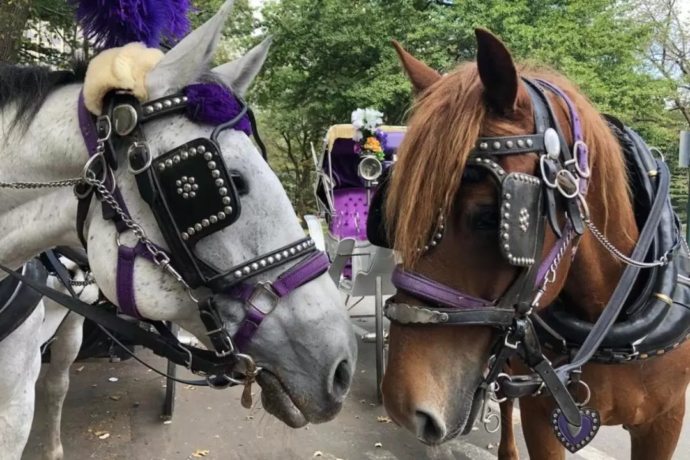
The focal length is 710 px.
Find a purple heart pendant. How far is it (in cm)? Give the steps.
Pixel: (574, 432)
Edges: (554, 433), (600, 423)
Span in pixels = sqrt((600 - 554)**2 + (433 - 423)**2) = 47 px
Actual span ~ 11.7 cm
Depth = focal length * actual span / span in pixels = 710 * 11.7 / 47 = 176.7 cm
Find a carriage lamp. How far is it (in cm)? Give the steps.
Pixel: (370, 173)
Edges: (368, 205), (370, 155)
Span in pixels = sqrt((370 - 368)**2 + (205 - 155)**2) = 50 px
Actual span ~ 29.2 cm
Depth = focal length * actual span / span in pixels = 710 * 29.2 / 50 = 414.6 cm
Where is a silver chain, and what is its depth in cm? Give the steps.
Pixel: (621, 254)
Edges: (584, 222), (662, 266)
Span in pixels = sqrt((662 - 584)**2 + (266 - 222)**2) = 90 px
Actual span ~ 20.8 cm
Depth = focal length * actual span / span in pixels = 710 * 20.8 / 90 = 164.1 cm
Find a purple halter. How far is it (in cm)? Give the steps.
Pixel: (126, 256)
Edges: (80, 93), (267, 314)
Span in pixels = sqrt((267 - 80)**2 + (314 - 93)**2) = 289 px
Actual span ~ 58.5 cm
Depth = focal length * actual span / span in pixels = 710 * 58.5 / 289 = 143.7 cm
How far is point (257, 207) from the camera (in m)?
1.434
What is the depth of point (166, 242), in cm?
142.5
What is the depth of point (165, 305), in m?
1.442
